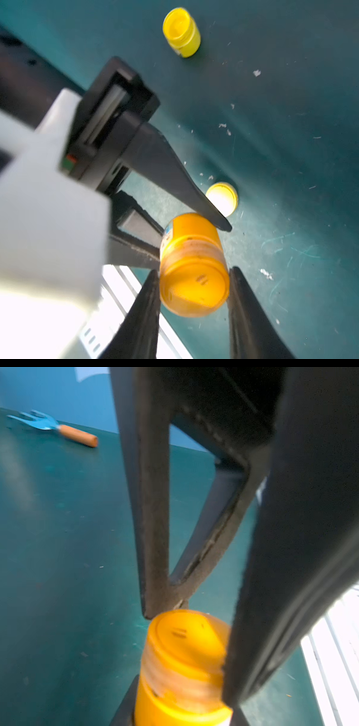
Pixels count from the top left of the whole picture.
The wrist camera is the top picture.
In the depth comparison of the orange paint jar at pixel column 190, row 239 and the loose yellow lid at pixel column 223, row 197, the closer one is the orange paint jar.
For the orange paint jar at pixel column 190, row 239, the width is 1 in.
